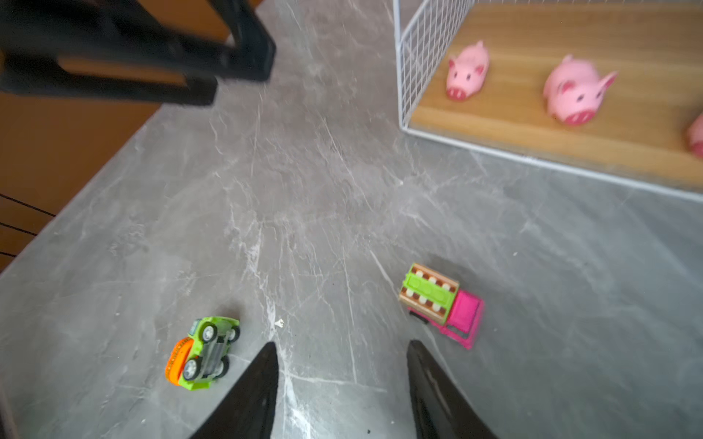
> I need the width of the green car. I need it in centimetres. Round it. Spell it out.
four centimetres
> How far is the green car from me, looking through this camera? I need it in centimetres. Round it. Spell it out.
seventeen centimetres
